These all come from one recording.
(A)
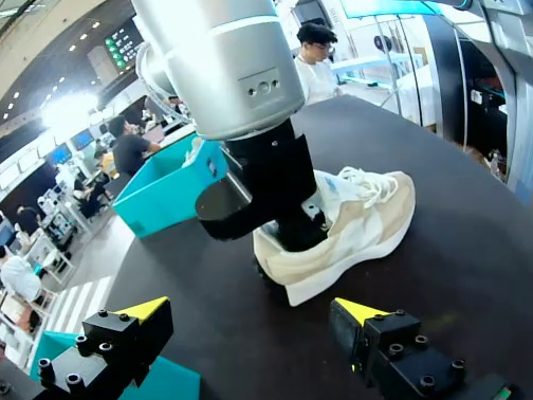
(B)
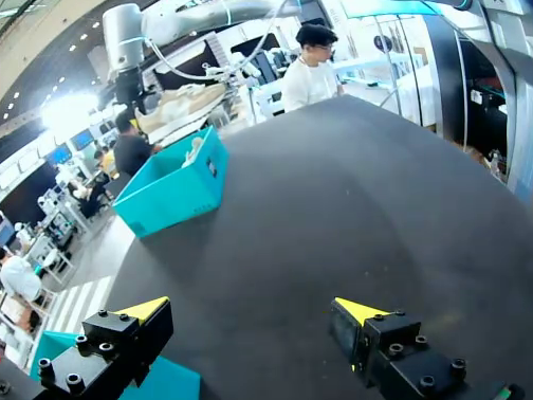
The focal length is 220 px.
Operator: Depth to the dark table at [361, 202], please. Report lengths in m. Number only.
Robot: 0.400
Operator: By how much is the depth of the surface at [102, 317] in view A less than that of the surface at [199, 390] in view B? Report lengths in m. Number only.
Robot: 0.151
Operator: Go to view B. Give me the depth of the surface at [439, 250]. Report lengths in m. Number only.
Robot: 0.255
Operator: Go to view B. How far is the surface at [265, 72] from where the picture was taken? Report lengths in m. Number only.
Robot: 3.304
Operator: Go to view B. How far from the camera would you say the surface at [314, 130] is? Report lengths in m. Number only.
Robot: 0.760
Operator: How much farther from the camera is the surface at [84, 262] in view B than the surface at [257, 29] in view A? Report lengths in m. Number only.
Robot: 2.436
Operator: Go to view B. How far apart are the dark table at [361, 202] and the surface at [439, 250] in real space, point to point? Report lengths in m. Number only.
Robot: 0.178
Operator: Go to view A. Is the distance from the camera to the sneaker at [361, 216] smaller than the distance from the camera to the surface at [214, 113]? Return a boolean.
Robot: False
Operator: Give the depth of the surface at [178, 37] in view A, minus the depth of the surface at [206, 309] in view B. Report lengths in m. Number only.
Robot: -0.225
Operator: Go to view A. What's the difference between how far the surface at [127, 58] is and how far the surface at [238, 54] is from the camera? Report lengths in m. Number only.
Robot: 4.506
